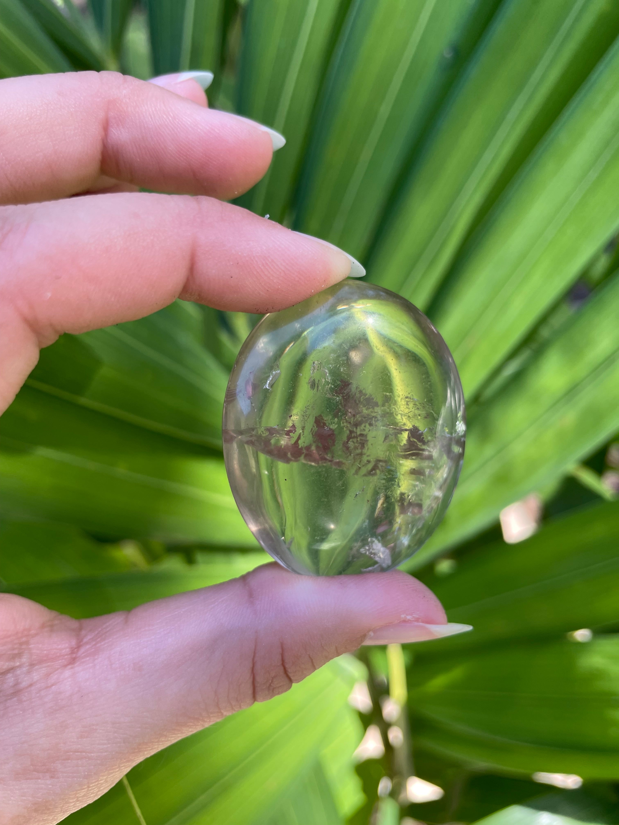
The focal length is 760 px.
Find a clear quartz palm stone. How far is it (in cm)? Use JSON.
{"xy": [344, 431], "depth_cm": 11.6}
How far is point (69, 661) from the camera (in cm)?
11.9
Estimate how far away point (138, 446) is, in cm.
16.1
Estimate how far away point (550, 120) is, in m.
0.142
